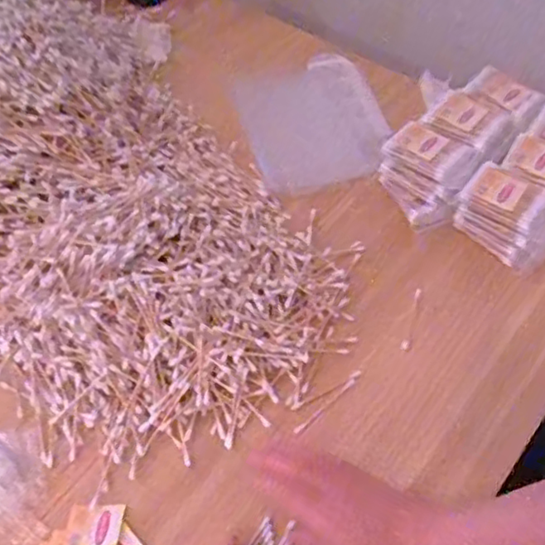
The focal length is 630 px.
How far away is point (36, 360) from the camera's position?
1.833ft

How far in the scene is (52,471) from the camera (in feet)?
1.702

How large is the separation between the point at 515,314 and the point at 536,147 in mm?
179

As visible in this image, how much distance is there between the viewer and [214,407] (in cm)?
53.7

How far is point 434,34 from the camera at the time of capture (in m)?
0.970

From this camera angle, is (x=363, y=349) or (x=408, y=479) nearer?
(x=408, y=479)

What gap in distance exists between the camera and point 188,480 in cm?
51.0

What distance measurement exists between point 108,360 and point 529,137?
474mm

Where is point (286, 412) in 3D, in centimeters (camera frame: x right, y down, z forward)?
(1.2, 12.2, 54.0)

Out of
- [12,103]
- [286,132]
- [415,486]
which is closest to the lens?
[415,486]

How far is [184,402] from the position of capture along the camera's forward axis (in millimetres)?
536

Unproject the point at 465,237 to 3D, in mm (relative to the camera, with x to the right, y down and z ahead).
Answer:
(198, -36, 641)

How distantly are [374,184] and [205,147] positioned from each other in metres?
0.199

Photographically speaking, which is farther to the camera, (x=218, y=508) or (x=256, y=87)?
(x=256, y=87)

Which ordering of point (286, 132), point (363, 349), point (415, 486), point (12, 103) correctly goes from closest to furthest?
point (415, 486)
point (363, 349)
point (12, 103)
point (286, 132)

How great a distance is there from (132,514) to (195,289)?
0.200 metres

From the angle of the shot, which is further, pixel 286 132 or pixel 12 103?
pixel 286 132

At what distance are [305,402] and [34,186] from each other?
359 millimetres

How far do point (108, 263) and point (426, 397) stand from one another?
1.013 ft

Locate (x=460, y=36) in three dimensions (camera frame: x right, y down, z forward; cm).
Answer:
(28.1, -35.0, 95.7)

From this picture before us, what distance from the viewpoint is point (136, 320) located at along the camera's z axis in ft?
1.849

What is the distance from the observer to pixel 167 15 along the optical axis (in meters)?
0.890

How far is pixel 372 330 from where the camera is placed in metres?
0.596
